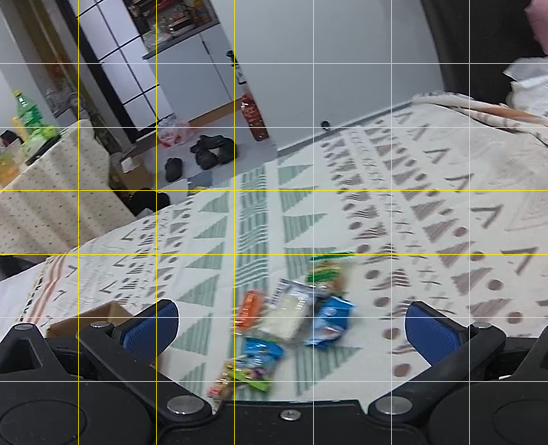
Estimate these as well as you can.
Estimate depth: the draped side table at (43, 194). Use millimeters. Roughly 912 millimeters from the viewpoint.
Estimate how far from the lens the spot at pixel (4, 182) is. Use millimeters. Maybe 863 millimeters.
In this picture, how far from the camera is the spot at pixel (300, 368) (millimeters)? It's roughly 345 millimeters from the lens.
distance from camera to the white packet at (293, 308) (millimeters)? I'd say 375 millimeters.
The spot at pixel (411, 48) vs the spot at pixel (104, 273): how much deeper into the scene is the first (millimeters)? Just about 745 millimeters.
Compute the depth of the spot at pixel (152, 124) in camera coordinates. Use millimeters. That's 3354 millimeters.
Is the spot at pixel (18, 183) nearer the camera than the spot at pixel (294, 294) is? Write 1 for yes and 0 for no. 0
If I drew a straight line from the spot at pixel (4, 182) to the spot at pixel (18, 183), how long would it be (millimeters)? I'd say 80 millimeters.
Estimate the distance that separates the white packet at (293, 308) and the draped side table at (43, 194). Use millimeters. Straight line: 915 millimeters.
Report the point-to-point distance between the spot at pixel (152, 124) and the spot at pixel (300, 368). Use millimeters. It's about 3456 millimeters.
